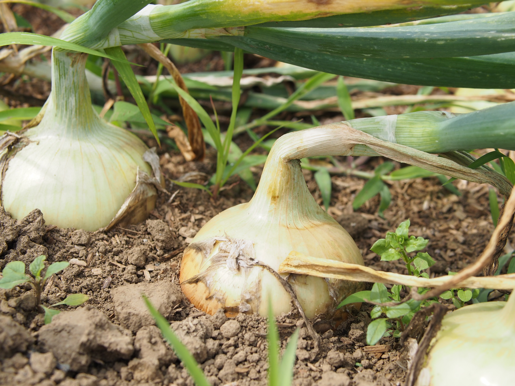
Operator: I'm checking: the blade of grass seen at (235,101) further than 10 centimetres from the camera?
Robot: Yes
Operator: How far from the camera would you say the dry dirt clump seen at (85,338) is (cm)? Reply in plain English.
Robot: Looks like 22.8 centimetres.
Operator: Between the fallen dry stalk seen at (186,107) and the small green weed seen at (382,294), which is further from where the shot was taken? Reply in plain English.
Robot: The fallen dry stalk is the more distant one.
Operator: camera to the onion neck seen at (290,177) distance pls
I need it in cm. Reply in plain English.
Robot: 28.2 centimetres.
Operator: Camera distance of the onion bulb in soil seen at (272,239) (cm)? Reply in plain English.
Robot: I'd estimate 27.4 centimetres.
